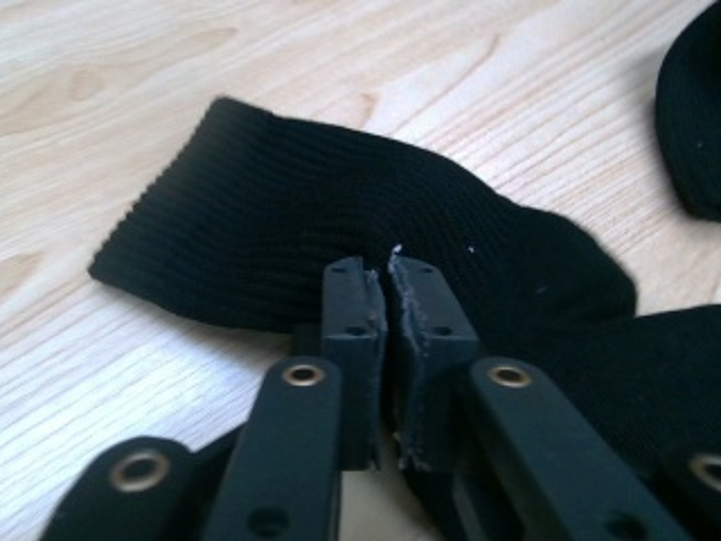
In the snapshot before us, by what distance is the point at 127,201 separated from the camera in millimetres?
139

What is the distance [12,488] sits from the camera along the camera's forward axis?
10.0 cm

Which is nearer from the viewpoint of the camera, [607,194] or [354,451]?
[354,451]

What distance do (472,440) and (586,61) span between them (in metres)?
0.176

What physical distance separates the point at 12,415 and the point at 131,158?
0.080 m

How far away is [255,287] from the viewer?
10.6 cm

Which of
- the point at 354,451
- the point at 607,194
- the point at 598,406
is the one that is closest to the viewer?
the point at 354,451

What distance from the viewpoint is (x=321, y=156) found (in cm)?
14.2

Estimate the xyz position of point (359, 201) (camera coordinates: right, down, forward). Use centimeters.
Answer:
(0.0, -1.7, 12.5)

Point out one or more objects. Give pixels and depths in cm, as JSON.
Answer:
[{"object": "ribbed cuff", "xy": [291, 226], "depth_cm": 12.0}]

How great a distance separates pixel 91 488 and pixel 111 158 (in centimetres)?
12.1

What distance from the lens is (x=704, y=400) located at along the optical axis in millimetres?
102

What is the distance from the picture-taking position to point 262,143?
0.143 m

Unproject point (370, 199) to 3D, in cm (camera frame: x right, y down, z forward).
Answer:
(0.2, -1.8, 12.6)

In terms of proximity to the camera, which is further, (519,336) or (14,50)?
(14,50)

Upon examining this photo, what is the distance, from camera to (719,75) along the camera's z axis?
17.8cm

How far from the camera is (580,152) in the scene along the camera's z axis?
168mm

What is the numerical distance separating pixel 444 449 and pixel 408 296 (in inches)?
1.06
